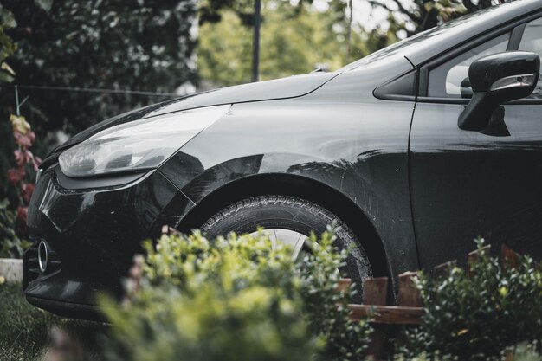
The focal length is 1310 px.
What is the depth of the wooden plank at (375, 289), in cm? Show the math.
Endpoints: (375, 277), (375, 305)
Actual size ≈ 8.3 cm
Size in pixels = 305 - 277 = 28 px
Depth = focal length · actual size / size in pixels = 1310 · 8.3 / 28 = 388.3 cm
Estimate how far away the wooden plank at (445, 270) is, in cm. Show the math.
Endpoints: (432, 274), (456, 265)
Actual size ≈ 7.7 cm
Size in pixels = √((456 - 432)² + (274 - 265)²) = 26 px
Depth = focal length · actual size / size in pixels = 1310 · 7.7 / 26 = 388.0 cm
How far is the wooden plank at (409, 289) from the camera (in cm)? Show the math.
Endpoints: (410, 271), (410, 307)
Actual size ≈ 10.9 cm
Size in pixels = 307 - 271 = 36 px
Depth = focal length · actual size / size in pixels = 1310 · 10.9 / 36 = 396.6 cm
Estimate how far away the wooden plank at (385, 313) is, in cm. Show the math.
Endpoints: (350, 312), (422, 316)
Actual size ≈ 21.6 cm
Size in pixels = √((422 - 350)² + (316 - 312)²) = 72 px
Depth = focal length · actual size / size in pixels = 1310 · 21.6 / 72 = 393.0 cm
